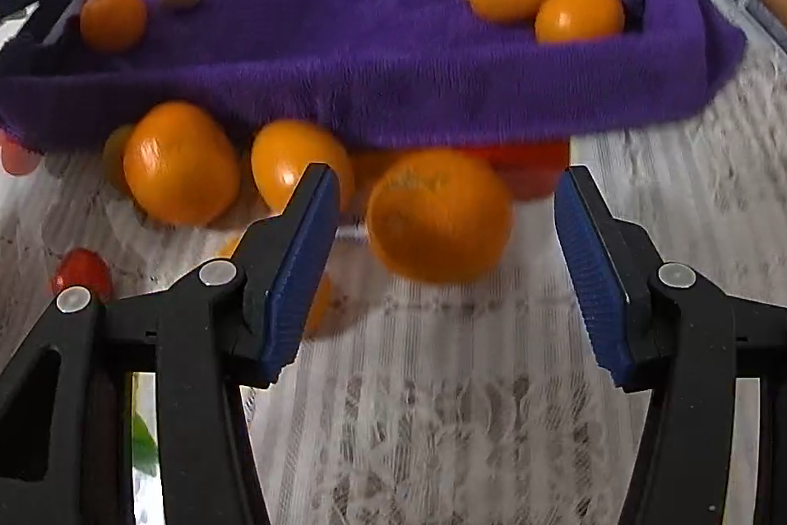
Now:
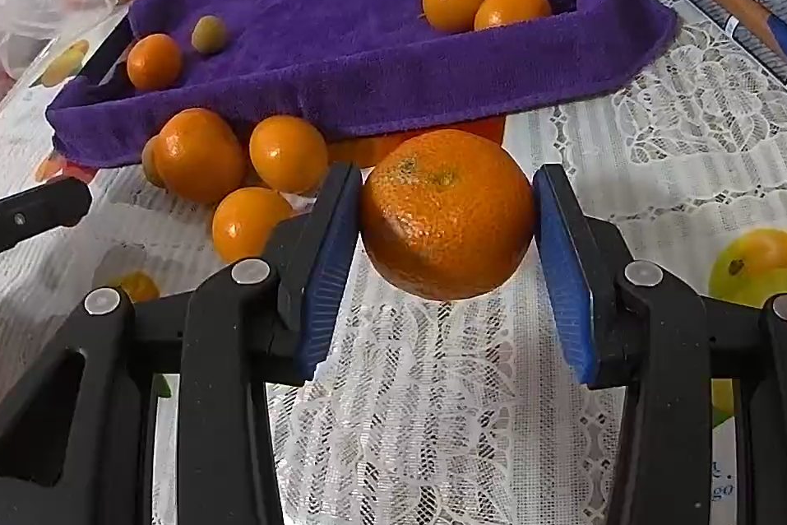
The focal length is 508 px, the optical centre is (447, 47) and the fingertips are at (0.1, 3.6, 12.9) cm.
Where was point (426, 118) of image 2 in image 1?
[476, 136]
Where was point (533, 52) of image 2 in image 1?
[619, 77]
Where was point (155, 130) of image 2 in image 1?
[122, 121]
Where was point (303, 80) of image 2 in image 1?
[327, 80]
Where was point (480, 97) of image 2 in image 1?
[545, 117]
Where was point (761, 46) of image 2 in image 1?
out of view
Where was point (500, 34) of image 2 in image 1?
[586, 51]
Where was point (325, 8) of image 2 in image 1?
out of view
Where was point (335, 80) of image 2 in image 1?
[368, 84]
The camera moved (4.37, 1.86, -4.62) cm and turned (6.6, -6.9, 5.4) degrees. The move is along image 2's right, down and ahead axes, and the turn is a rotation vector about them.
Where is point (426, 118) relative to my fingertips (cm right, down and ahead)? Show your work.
In image 1: (476, 136)
Lens distortion: small
With the camera's turn undone = (476, 136) rotated by (-6.6, 6.9, -5.4) degrees = (551, 193)
Disparity in x = 551 - 426 = 125 px
Pixels from centre = 551 - 447 = 104 px
Depth = (focal length * move right - pixels from centre * move ahead) / disparity = (508 * 4.37 - 104 * (-4.62)) / 125 = (2219.96 - (-480.48)) / 125 = 2700.44 / 125 = 21.6 cm
Right of the camera = (x - centre x) * depth / focal length = (426 - 447) * 21.6 / 508 = -0.9 cm
Down from the camera = (y - centre y) * depth / focal length = (118 - 47) * 21.6 / 508 = 3.0 cm
From the fingertips = (right, down, depth) - fingertips = (-0.9, 3.0, 21.6) - (0.1, 3.6, 12.9) = (-1.0, -0.6, 8.7) cm
Between the fingers? no
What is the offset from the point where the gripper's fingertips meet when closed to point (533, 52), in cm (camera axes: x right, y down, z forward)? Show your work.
In image 1: (619, 77)
Lens distortion: small
With the camera's turn undone = (619, 77) rotated by (-6.6, 6.9, -5.4) degrees = (698, 119)
Disparity in x = 698 - 533 = 165 px
Pixels from centre = 698 - 447 = 251 px
Depth = (focal length * move right - pixels from centre * move ahead) / disparity = (508 * 4.37 - 251 * (-4.62)) / 165 = (2219.96 - (-1159.62)) / 165 = 3379.58 / 165 = 20.5 cm
Right of the camera = (x - centre x) * depth / focal length = (533 - 447) * 20.5 / 508 = 3.5 cm
Down from the camera = (y - centre y) * depth / focal length = (52 - 47) * 20.5 / 508 = 0.2 cm
From the fingertips = (right, down, depth) - fingertips = (3.5, 0.2, 20.5) - (0.1, 3.6, 12.9) = (3.4, -3.4, 7.6) cm
Between the fingers? no
